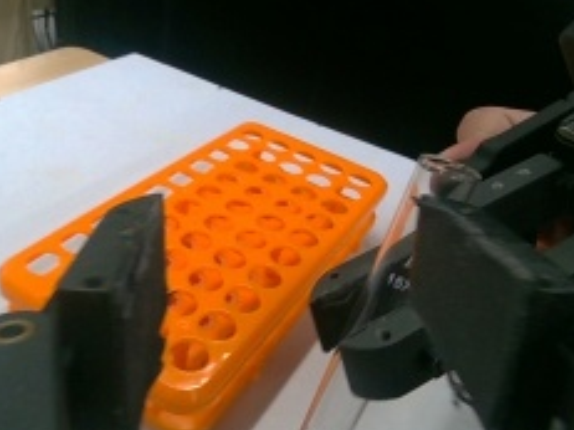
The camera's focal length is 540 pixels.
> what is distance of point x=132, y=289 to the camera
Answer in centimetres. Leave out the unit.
7.1
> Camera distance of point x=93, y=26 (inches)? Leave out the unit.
54.7
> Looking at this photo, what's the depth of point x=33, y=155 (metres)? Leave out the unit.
0.421
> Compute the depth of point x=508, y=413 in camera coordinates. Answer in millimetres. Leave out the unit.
80
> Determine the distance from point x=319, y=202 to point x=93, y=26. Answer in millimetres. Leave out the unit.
1264
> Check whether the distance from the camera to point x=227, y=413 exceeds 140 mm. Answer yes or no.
yes
